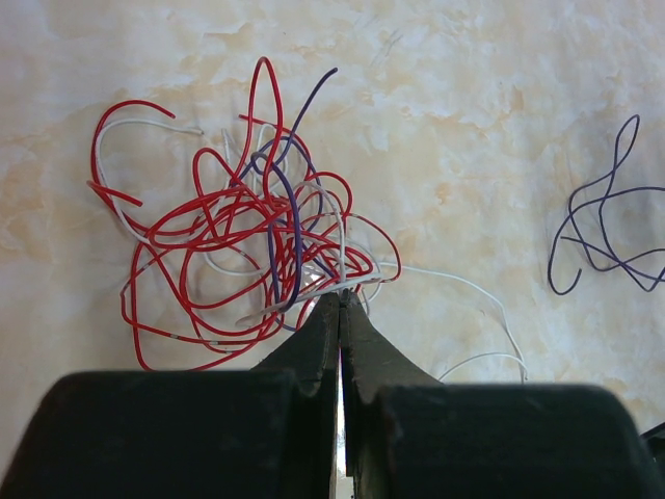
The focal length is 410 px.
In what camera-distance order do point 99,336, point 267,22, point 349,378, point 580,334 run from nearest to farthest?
point 349,378
point 99,336
point 267,22
point 580,334

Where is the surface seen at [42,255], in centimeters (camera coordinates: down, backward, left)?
(0.2, -17.4, 12.8)

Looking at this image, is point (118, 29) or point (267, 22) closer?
point (118, 29)

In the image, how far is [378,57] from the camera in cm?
26.2

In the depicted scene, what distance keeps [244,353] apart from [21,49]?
173 mm

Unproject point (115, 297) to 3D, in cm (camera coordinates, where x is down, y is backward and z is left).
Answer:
(2.2, -18.3, 10.1)

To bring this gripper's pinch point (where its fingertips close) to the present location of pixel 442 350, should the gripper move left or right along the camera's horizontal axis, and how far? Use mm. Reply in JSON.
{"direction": "right", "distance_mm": 64}

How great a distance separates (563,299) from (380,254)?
6.34 inches

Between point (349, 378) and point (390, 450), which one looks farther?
point (349, 378)

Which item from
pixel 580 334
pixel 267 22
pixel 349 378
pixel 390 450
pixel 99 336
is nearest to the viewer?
pixel 390 450

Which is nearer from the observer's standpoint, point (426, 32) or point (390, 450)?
point (390, 450)

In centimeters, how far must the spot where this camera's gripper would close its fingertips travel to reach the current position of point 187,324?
8.8

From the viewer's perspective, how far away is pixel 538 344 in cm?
28.8

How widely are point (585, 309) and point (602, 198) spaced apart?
0.10 meters

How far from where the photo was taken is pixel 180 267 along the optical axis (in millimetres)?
197

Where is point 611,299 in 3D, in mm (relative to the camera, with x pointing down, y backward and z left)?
(41, -328, -223)

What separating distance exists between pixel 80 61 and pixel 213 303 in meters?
0.13

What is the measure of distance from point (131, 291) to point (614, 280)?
357 mm

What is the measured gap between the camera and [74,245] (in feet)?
0.59

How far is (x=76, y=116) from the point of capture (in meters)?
0.19

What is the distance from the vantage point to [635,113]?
1.238 feet

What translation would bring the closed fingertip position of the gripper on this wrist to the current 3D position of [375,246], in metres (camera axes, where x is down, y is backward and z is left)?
(-0.021, -0.094, -0.022)

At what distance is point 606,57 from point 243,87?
1.132 ft

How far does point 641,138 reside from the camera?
1.236 ft

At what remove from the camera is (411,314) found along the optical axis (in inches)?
9.75

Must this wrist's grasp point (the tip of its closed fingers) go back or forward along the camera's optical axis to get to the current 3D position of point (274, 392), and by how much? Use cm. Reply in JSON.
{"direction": "back", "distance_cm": 11.5}

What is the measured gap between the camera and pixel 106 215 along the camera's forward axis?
186 mm
